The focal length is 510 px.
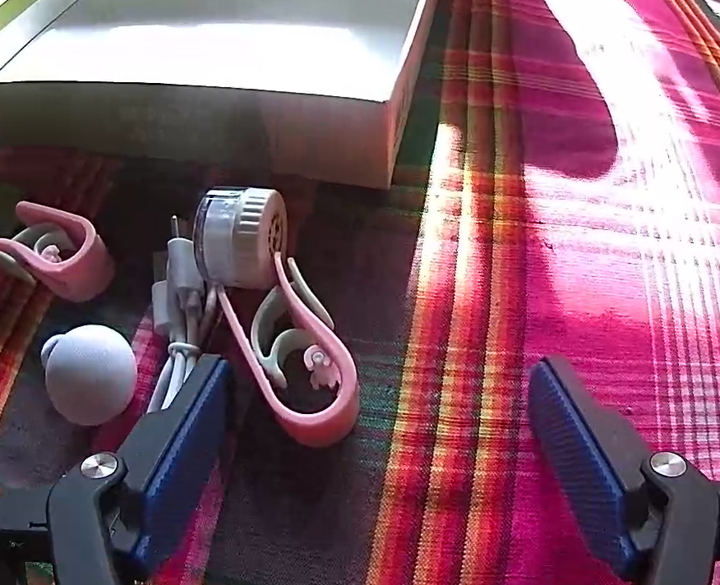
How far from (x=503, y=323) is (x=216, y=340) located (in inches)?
3.06

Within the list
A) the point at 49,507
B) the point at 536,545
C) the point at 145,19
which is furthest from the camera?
the point at 145,19

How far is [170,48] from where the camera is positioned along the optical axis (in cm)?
21.0

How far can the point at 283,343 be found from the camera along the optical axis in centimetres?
12.0

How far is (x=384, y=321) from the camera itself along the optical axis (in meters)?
0.136

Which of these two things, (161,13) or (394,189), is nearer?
(394,189)

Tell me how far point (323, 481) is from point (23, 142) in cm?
18.5

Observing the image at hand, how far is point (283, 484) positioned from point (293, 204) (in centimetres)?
8.6

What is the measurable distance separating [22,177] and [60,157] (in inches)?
0.76

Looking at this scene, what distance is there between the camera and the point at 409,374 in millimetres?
128

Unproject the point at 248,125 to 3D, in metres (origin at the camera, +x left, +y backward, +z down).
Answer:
(0.035, -0.147, -0.051)

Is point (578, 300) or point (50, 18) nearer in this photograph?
point (578, 300)

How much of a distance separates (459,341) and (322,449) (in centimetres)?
4.5

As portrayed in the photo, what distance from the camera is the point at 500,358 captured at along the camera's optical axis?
0.128 metres

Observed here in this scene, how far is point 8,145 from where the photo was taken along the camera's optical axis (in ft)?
0.596

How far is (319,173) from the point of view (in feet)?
0.523

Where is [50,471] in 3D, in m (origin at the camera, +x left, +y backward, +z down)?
(0.084, -0.114, 0.051)

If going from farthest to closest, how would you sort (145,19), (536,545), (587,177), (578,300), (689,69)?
(145,19) > (689,69) > (587,177) > (578,300) > (536,545)

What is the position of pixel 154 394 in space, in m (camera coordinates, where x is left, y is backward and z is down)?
(0.052, -0.120, 0.027)

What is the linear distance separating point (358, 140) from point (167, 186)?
71 mm

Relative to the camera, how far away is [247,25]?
21.7cm

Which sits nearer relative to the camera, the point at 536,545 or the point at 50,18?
the point at 536,545

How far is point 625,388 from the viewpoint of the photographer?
121mm
